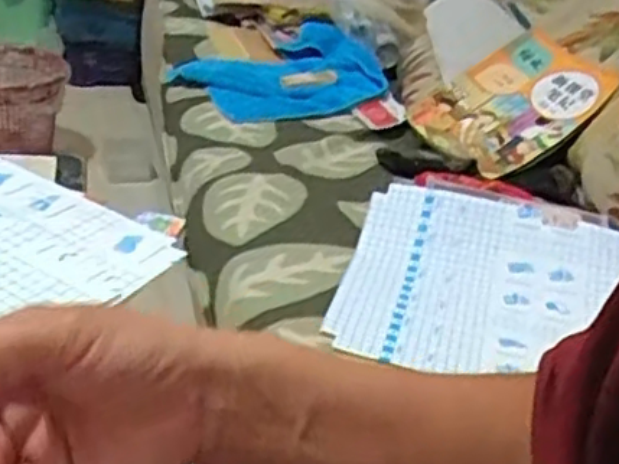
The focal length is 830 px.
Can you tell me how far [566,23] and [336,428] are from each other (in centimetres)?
118.1

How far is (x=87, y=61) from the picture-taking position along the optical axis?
2237 mm

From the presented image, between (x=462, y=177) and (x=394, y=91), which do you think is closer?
(x=462, y=177)

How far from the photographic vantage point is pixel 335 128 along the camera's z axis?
1.254 metres

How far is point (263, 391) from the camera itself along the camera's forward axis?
329 millimetres

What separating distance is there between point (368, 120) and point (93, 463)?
1028 mm

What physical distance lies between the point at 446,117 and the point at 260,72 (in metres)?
0.330

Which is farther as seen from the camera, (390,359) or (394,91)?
(394,91)

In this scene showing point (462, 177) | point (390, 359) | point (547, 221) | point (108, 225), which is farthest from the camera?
point (462, 177)

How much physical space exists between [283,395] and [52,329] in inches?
3.84

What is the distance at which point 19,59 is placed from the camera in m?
1.840

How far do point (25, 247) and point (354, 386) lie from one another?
29.1cm

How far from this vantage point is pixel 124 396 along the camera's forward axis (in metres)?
0.299

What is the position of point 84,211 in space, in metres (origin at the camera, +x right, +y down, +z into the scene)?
(-0.166, -0.015, 0.607)

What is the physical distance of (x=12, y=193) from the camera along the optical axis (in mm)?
609

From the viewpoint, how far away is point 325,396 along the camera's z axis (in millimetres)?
344

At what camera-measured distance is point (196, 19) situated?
1590 millimetres

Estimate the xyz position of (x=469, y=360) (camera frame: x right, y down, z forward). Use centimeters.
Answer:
(15.3, 12.4, 79.9)

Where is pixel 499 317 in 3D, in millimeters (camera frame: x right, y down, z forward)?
(196, 89, 863)

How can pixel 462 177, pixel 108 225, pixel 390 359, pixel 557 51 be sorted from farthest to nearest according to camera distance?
pixel 557 51, pixel 462 177, pixel 390 359, pixel 108 225

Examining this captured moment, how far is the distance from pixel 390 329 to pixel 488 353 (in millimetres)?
97

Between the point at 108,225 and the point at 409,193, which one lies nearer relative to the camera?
the point at 108,225

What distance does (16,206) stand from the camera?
59.5cm
